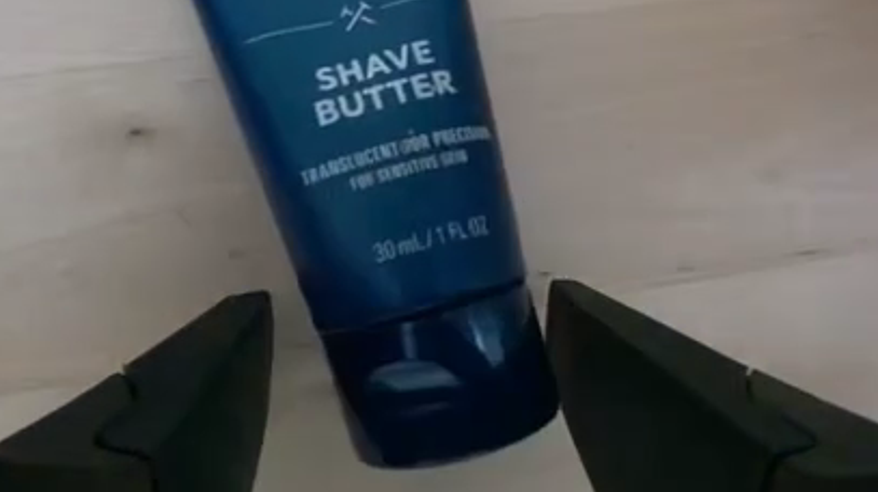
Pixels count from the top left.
Query: What 3D move, in the hand's own frame, puts the fingertips on the dark shave butter tube at column 344, row 113? Reply in plain English.
Result: 0.9 cm left, 3.6 cm up and 1.9 cm back in the hand's frame.
